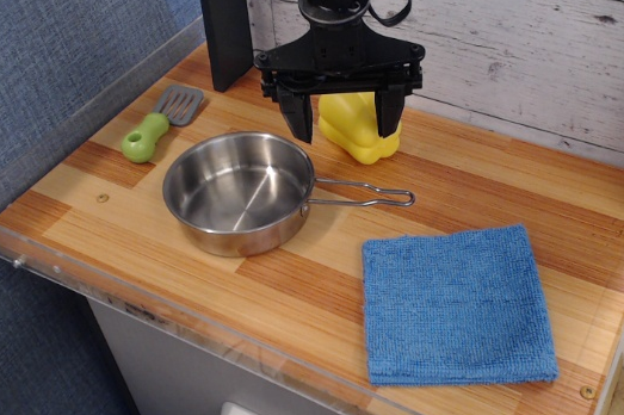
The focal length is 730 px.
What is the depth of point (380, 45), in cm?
44.0
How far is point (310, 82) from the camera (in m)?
0.451
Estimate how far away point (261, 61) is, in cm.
43.8
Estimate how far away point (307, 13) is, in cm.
39.3
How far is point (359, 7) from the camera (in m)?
0.394
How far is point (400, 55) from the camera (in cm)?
43.5
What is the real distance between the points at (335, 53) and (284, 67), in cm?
3.5
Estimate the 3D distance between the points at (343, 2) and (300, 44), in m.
0.067
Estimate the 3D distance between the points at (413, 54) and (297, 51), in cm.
7.0
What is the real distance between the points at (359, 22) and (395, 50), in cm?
4.2
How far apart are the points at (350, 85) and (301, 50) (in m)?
0.037
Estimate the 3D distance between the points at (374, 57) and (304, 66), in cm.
4.2
